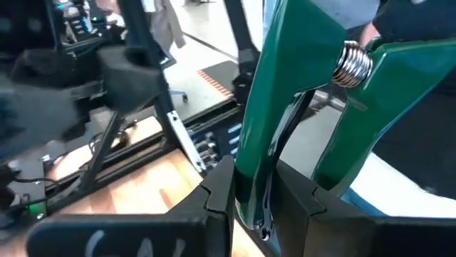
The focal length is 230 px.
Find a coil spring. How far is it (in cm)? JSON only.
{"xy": [353, 63], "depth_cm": 7.2}
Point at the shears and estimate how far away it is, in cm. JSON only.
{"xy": [251, 187], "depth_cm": 8.8}
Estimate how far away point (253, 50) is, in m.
0.562
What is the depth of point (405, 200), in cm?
46.3
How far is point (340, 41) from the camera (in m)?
0.067
